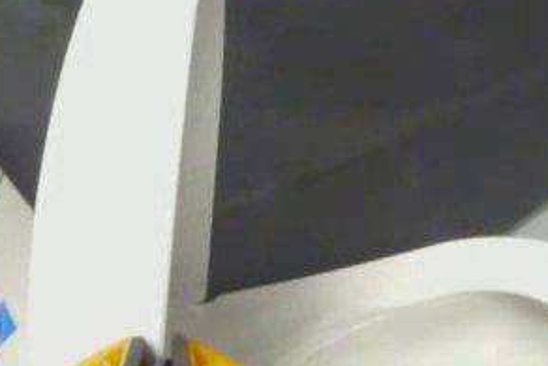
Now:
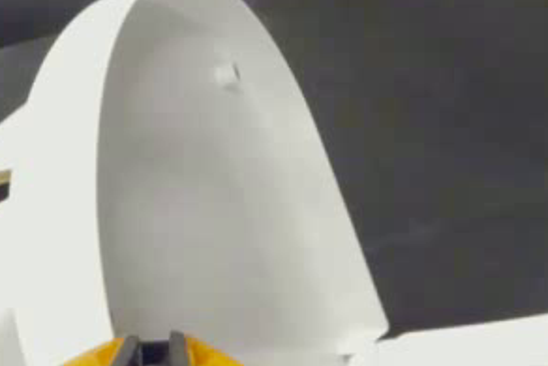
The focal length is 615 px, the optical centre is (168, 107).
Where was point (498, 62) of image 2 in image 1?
[299, 20]
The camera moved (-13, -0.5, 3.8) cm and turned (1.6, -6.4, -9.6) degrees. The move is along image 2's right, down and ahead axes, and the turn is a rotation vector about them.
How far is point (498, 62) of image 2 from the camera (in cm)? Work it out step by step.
Match in image 1: (299, 20)
Lens distortion: too large to triangulate
Estimated depth ≈ 61.2 cm
